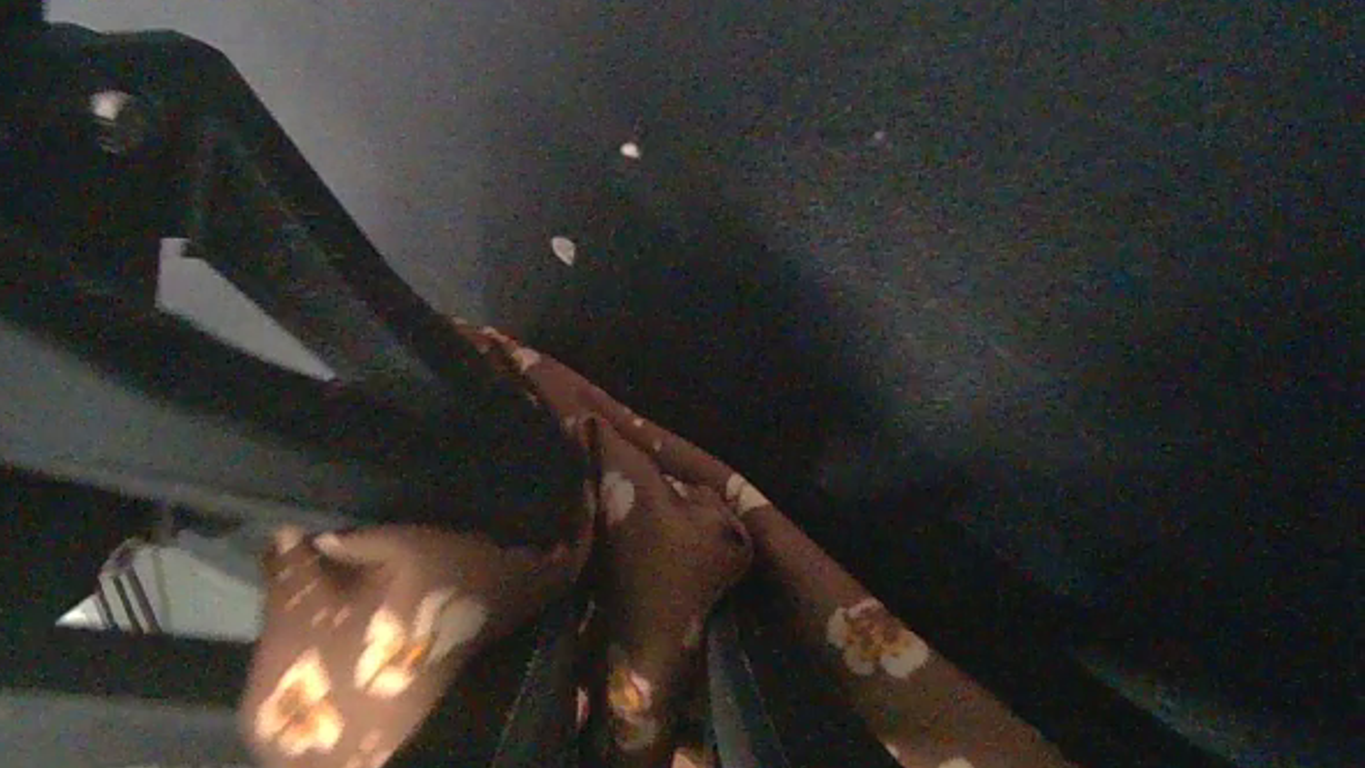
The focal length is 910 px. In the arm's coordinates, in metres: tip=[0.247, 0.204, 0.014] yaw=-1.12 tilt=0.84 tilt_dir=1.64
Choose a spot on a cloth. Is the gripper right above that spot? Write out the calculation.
Cloth: at (380, 616)
Spot straight below the gripper: (641, 634)
Offset right in the image ≈ -0.004 m
Offset up in the image ≈ 0.011 m
Image right, in the arm's axes = (cos(yaw), sin(yaw)) = (cos(-1.12), sin(-1.12)) = (0.436, -0.900)
Image up, in the arm's axes = (-sin(yaw), cos(yaw)) = (0.900, 0.436)
Move = offset right × image right + offset up × image up = -0.004 × (0.436, -0.900) + 0.011 × (0.900, 0.436) = (0.008, 0.008) m
Goal = tip + move = (0.247, 0.204) + (0.008, 0.008) = (0.255, 0.212) m
Length of the move = √(0.008² + 0.008²) = 0.011 m
Lined up (within 0.02 m)? 0.011 < 0.02, so yes
